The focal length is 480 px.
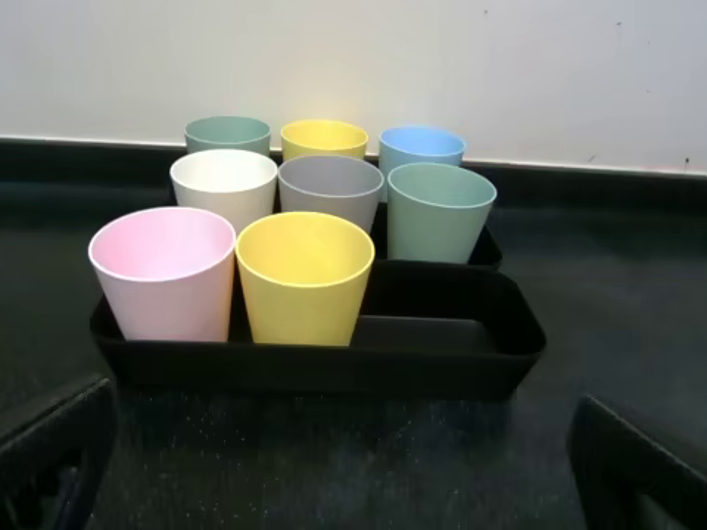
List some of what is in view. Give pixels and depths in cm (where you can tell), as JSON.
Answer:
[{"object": "cups", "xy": [329, 189]}, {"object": "wall", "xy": [520, 61], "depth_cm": 44.9}]

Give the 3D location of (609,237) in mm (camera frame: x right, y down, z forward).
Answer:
(247, -26, 481)

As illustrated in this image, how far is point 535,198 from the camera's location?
1.681 feet

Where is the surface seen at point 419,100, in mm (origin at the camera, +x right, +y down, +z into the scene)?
(62, -157, 461)

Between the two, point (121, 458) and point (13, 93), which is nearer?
point (121, 458)

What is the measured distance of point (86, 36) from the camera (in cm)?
40.1

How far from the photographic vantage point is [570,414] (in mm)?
286

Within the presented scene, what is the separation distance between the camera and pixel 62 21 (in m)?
0.394

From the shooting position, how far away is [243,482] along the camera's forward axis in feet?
0.747

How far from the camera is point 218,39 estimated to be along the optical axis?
41.4 centimetres

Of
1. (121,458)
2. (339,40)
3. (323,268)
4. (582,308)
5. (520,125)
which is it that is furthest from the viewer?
(520,125)

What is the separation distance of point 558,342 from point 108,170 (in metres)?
0.440

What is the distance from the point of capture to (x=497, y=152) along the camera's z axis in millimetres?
496

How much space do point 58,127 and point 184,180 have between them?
0.209 meters

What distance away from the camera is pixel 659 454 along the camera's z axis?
0.226ft

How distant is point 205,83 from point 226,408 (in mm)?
310

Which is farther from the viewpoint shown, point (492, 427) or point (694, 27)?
point (694, 27)

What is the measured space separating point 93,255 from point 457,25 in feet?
1.186
